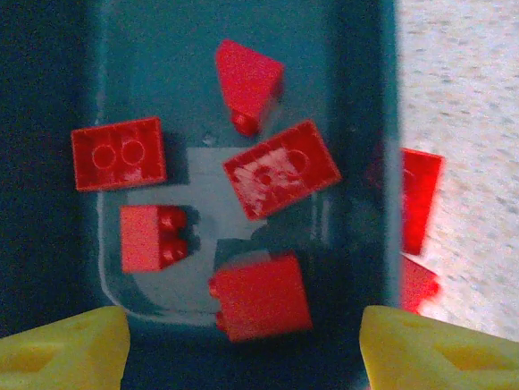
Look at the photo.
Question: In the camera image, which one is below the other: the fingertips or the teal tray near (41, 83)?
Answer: The fingertips.

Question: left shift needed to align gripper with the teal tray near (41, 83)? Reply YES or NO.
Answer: YES.

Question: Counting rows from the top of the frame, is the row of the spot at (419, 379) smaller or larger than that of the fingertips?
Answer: Larger.

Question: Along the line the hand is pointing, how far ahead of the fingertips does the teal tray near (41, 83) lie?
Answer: 109 mm.

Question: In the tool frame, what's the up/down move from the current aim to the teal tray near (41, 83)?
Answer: Up by 45 mm.

